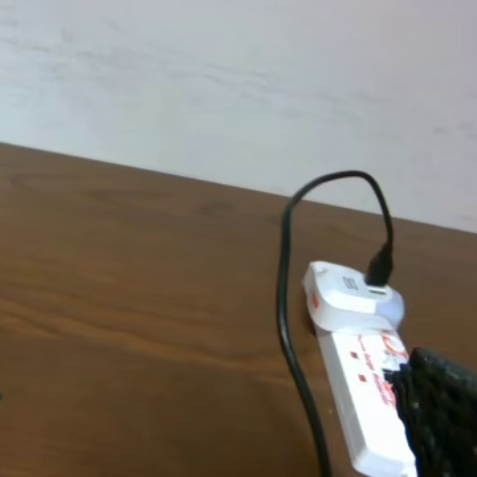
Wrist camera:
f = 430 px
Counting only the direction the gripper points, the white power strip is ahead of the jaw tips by 20.8 cm.
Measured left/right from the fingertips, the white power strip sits 14.0 cm to the right.
